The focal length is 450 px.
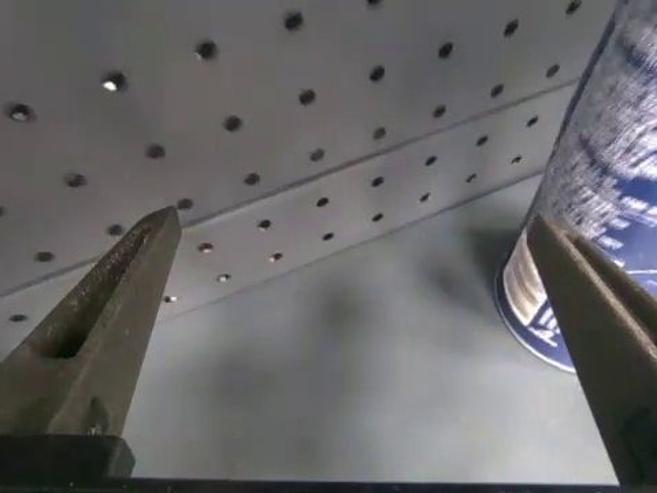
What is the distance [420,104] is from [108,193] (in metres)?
0.108

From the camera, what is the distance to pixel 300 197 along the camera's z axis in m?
0.172

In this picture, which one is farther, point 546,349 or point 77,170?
point 546,349

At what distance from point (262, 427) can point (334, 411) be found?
28mm

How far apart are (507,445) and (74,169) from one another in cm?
16.8

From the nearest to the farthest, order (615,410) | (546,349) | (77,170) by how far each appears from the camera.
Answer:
1. (615,410)
2. (77,170)
3. (546,349)

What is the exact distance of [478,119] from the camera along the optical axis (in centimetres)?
17.8

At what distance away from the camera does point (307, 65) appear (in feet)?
0.424

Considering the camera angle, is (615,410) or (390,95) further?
(390,95)

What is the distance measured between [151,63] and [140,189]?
43mm

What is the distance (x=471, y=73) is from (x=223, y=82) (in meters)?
0.087

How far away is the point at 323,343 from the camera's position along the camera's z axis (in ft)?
0.607

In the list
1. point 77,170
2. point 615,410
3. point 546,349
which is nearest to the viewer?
point 615,410

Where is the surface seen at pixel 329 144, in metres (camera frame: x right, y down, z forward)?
(0.000, -0.035, 0.156)

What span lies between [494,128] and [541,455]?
0.126 meters

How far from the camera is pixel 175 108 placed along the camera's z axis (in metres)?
0.123

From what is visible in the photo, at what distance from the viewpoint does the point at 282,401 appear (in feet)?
0.565

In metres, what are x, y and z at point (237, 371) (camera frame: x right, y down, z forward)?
(-0.037, 0.051, 0.180)

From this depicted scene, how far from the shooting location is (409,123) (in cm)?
16.5

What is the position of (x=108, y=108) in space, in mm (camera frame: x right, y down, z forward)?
(-58, -36, 116)

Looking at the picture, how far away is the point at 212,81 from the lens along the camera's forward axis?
0.122 meters

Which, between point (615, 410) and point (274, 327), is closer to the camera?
point (615, 410)

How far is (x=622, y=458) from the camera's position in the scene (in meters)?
0.087
